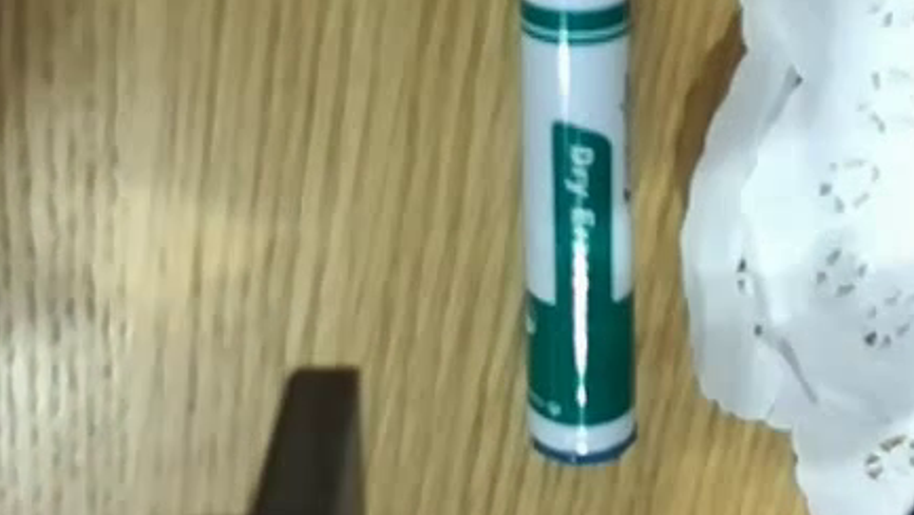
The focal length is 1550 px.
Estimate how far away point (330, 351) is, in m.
0.261
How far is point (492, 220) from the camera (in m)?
0.256
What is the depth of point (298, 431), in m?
0.139
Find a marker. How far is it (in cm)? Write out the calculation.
Location: (575, 119)
Endpoints: (521, 59), (629, 58)
Apparent size = √((629 - 521)² + (59 - 58)²) = 108 px
Real size ≈ 1.6 cm
Distance = focal length · real size / apparent size = 1550 · 1.6 / 108 = 23.0 cm
